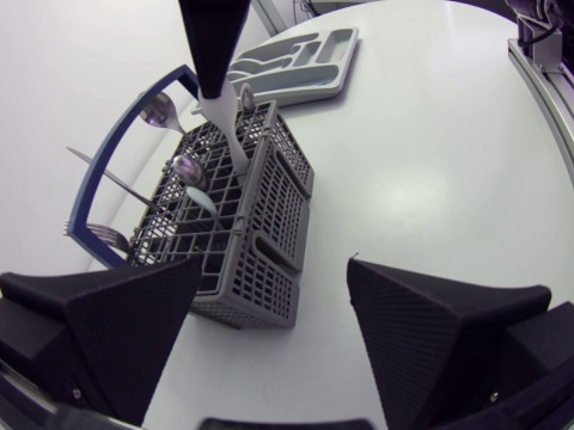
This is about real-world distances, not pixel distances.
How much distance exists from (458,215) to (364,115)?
0.715ft

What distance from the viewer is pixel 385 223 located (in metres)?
0.273

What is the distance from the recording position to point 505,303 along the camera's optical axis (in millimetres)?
38

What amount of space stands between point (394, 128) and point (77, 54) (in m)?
0.770

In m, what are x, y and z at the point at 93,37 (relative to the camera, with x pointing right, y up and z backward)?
(-0.538, 0.478, -0.482)

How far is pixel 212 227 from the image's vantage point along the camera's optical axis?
21.5 cm

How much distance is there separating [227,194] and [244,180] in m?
0.018

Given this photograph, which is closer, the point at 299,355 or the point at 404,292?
the point at 404,292

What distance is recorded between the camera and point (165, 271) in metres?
0.078

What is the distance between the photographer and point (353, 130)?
0.371 metres

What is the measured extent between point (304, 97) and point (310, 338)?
386 mm

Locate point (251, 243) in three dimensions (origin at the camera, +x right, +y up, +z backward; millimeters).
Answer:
(-28, -22, -210)

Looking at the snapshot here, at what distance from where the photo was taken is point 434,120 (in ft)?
1.025

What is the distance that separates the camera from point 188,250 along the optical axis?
20.9 centimetres

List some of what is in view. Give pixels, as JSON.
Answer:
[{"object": "white utensil handle", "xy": [223, 120]}]

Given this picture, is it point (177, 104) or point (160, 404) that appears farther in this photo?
point (177, 104)

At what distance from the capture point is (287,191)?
277mm
